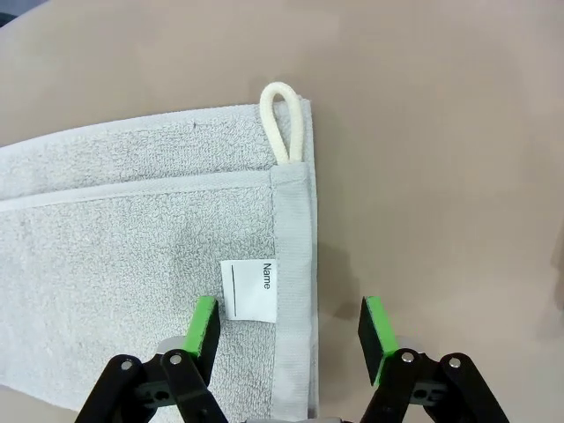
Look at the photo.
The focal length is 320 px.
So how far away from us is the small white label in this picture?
15.0 cm
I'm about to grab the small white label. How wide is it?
2.6 cm
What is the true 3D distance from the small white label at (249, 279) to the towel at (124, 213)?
7.5 cm
